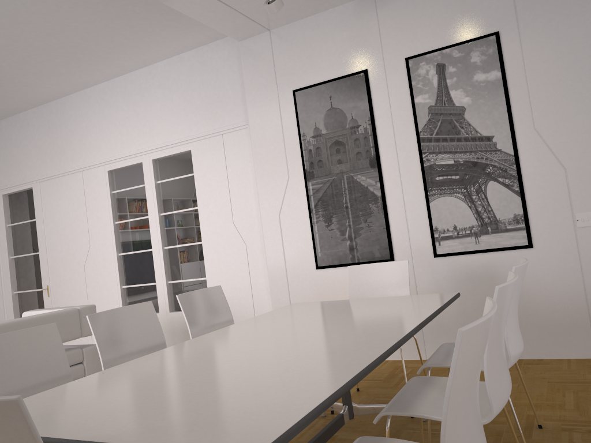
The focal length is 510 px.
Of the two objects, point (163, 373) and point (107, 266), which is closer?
point (163, 373)

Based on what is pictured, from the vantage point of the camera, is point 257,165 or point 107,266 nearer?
point 257,165

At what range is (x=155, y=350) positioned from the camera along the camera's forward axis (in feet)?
9.80

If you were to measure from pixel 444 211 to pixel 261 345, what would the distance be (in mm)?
2564

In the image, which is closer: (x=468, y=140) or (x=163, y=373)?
(x=163, y=373)

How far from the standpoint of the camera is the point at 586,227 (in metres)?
3.90

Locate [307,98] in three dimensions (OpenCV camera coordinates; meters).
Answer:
(0.12, -1.09, 4.98)

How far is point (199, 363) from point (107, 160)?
492cm

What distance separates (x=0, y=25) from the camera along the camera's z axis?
4732 millimetres

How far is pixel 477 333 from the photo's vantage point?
1214 mm

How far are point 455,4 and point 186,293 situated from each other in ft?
10.6

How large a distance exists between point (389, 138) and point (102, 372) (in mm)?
3240

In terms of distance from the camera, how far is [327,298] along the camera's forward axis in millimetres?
4911

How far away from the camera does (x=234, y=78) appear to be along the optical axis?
5.59 m

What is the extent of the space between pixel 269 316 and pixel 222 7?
2.86 meters

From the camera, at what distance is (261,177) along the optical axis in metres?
5.25

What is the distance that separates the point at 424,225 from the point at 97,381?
3152mm

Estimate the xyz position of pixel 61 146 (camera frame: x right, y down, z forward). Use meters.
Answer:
(-3.16, -0.86, 6.91)

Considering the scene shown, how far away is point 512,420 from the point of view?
2.92m

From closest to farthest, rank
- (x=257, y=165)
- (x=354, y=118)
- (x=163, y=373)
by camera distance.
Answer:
(x=163, y=373) < (x=354, y=118) < (x=257, y=165)

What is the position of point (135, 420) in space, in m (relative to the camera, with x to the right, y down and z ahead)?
(-0.45, 0.60, 1.46)

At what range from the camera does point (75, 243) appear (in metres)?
6.80

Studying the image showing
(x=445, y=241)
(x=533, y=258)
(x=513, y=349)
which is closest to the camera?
(x=513, y=349)
